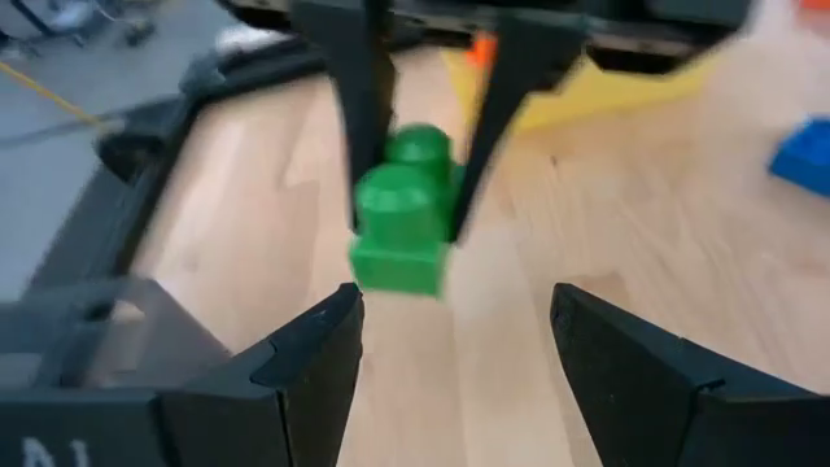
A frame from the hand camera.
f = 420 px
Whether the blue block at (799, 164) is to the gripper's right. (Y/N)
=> Y
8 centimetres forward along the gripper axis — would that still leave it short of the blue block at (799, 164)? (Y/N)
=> Y
